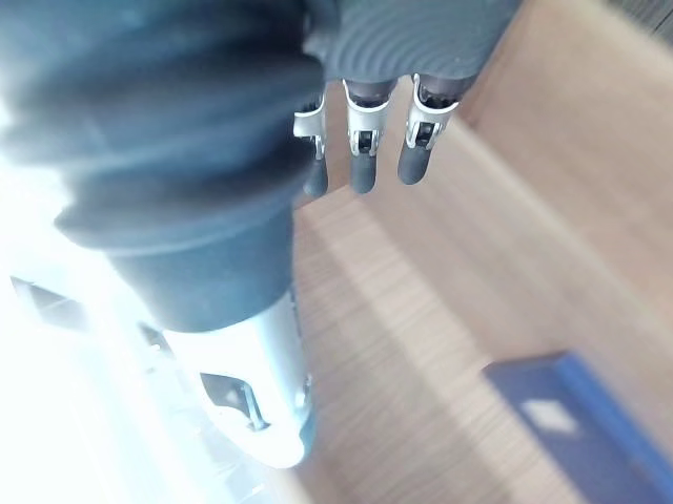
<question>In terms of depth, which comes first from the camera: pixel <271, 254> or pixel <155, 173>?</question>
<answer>Pixel <155, 173>.</answer>
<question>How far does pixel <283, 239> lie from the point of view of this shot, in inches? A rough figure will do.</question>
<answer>4 inches.</answer>
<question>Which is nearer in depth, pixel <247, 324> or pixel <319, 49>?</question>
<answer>Pixel <319, 49>.</answer>
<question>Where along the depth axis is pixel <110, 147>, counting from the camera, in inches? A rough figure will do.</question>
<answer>2 inches.</answer>
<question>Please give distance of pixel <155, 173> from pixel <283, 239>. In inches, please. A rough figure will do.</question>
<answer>2 inches.</answer>
